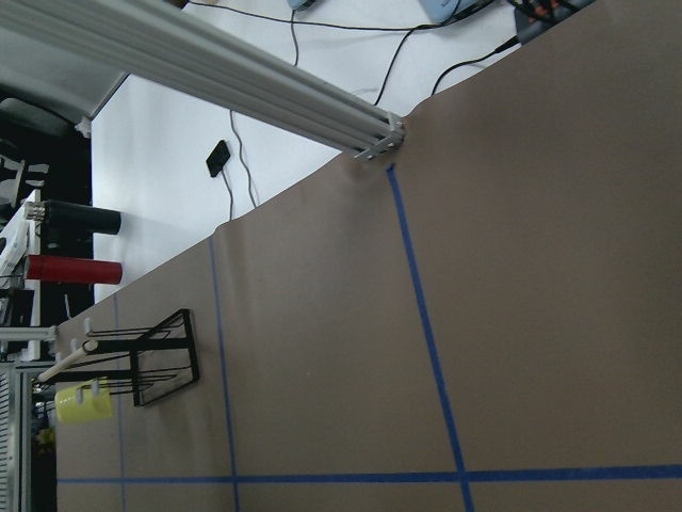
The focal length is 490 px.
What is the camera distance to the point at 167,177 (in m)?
1.216

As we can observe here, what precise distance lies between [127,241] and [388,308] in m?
1.006

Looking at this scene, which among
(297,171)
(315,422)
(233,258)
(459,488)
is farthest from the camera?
(297,171)

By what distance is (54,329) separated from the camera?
4.414 feet

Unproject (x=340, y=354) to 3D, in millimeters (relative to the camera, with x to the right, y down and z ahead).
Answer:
(-1, 127, 624)

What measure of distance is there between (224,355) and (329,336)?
243 mm

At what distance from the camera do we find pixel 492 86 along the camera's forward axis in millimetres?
512

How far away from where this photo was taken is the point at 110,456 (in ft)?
3.473

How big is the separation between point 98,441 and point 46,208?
597mm

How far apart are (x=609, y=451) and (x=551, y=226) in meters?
0.198

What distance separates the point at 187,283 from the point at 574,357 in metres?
0.678

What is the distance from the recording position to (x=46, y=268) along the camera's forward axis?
1214mm

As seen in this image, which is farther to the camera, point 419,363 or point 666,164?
point 419,363

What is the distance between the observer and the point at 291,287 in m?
0.700

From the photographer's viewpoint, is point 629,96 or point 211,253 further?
point 211,253

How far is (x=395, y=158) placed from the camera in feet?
1.933

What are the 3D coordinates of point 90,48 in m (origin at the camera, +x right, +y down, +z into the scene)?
(-0.190, -0.155, 0.370)

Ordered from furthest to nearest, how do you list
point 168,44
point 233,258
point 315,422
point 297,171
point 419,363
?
point 297,171 → point 233,258 → point 315,422 → point 419,363 → point 168,44

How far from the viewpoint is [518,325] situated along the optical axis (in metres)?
0.469

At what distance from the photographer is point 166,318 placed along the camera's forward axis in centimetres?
91.4

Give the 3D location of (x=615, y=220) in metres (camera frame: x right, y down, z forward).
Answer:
(0.235, -0.029, 0.421)

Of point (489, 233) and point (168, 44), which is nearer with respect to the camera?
point (168, 44)

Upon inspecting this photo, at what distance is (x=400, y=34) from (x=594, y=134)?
1.332 feet
